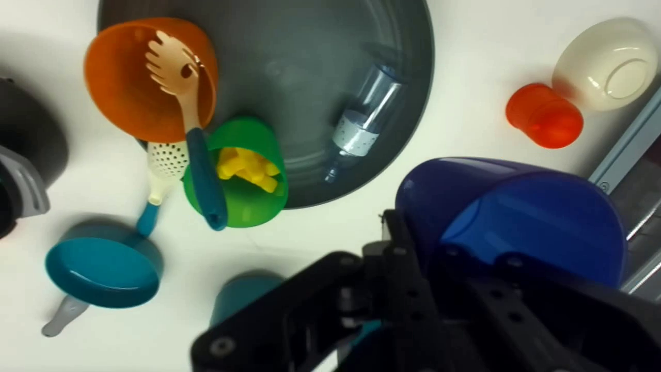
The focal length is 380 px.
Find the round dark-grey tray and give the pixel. [289, 61]
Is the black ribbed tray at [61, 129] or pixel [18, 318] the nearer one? not in view
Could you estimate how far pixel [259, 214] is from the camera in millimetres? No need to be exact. 324
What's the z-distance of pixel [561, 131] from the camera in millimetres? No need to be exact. 315
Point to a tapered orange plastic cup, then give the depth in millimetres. [116, 95], 261 millimeters
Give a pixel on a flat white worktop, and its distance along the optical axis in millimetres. [315, 234], 446 millimeters
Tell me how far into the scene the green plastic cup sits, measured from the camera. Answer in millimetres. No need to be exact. 328
